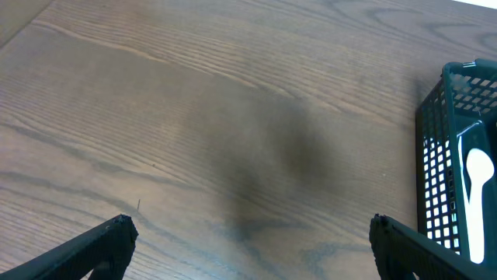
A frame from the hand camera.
The distance from the fingertips to the white spoon is forty-one centimetres.
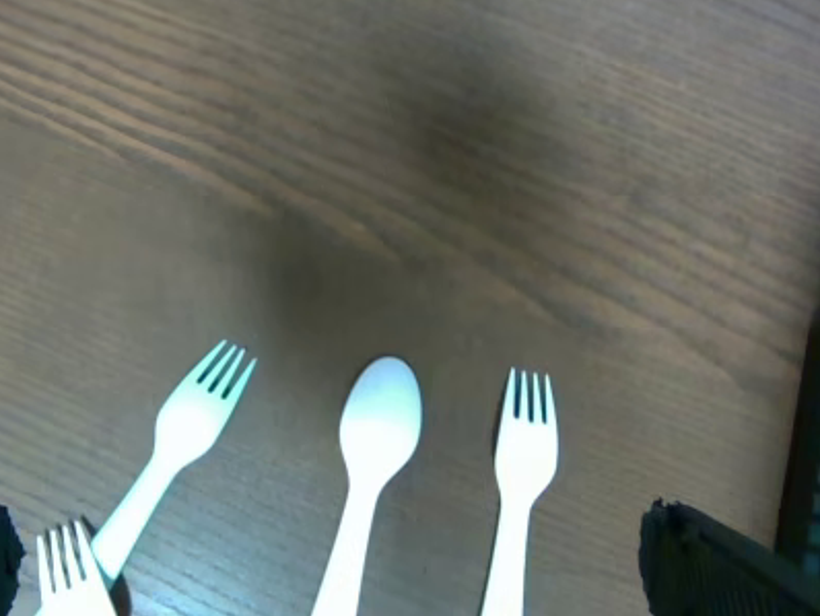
The distance from the fingertips to the white spoon is nineteen centimetres.
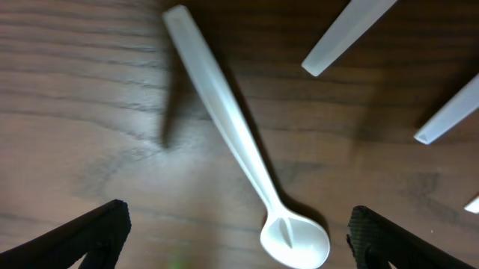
The distance from the fingertips to the white spoon at pixel (293, 237) is six centimetres.
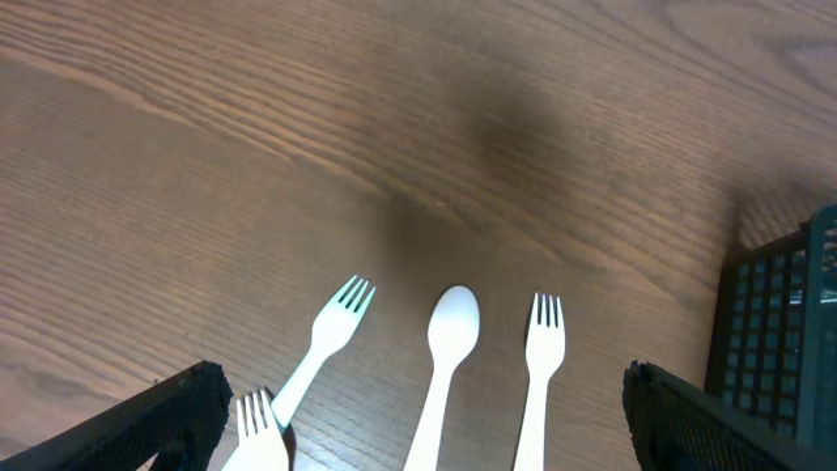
The distance from the fingertips to the white plastic fork at pixel (256, 420) is twenty-two centimetres.
